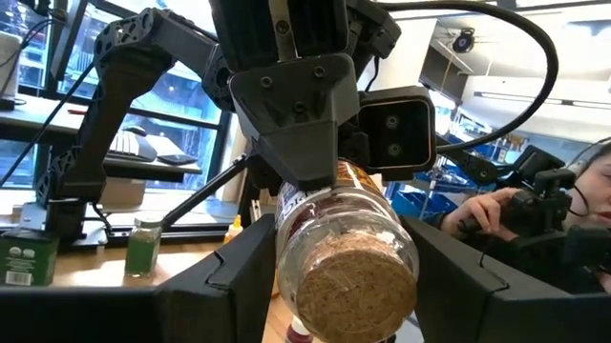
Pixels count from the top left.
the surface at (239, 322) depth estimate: 3 inches
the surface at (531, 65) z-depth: 152 inches
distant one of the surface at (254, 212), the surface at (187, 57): the surface at (254, 212)
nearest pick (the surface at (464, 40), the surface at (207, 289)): the surface at (207, 289)
